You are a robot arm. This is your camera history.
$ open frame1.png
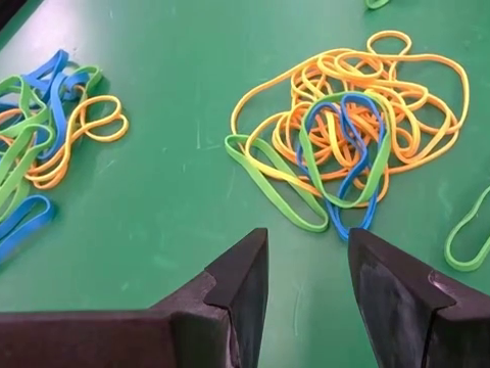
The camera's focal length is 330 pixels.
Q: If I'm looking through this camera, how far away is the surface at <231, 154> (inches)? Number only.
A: 7.9
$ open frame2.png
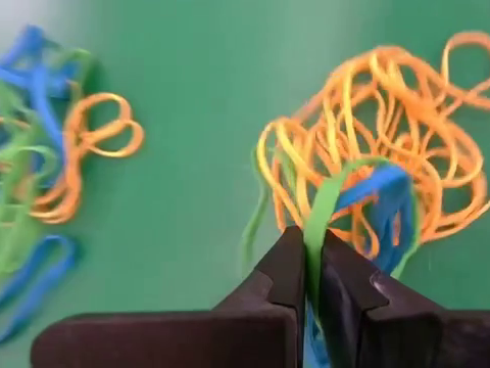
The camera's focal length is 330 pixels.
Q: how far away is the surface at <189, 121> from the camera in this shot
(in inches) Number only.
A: 7.5
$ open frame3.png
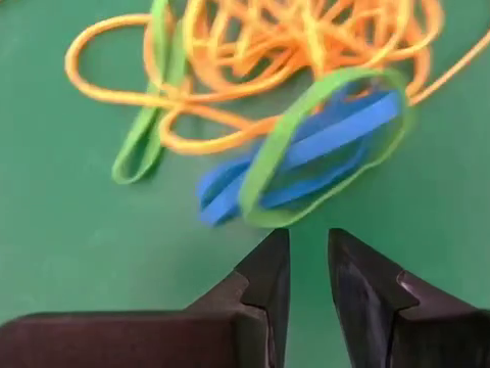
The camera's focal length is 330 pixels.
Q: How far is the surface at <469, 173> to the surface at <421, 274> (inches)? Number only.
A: 1.6
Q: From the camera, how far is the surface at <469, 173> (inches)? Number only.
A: 4.4
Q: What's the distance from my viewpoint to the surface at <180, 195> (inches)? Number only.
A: 5.1
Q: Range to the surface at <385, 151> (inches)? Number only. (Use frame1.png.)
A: 6.1
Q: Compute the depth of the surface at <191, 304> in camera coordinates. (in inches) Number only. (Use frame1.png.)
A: 2.4
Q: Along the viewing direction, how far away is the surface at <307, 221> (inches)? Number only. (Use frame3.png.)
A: 4.8
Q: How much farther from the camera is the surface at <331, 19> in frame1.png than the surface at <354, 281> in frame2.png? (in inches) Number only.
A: 7.0
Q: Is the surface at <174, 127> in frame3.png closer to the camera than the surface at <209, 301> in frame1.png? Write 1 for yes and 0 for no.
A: 0
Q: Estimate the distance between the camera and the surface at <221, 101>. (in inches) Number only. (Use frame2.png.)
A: 7.4
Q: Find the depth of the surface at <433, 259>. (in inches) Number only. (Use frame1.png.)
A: 5.8
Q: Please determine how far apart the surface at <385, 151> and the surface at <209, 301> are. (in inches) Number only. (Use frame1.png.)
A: 4.9
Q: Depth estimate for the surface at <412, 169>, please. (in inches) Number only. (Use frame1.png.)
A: 6.7
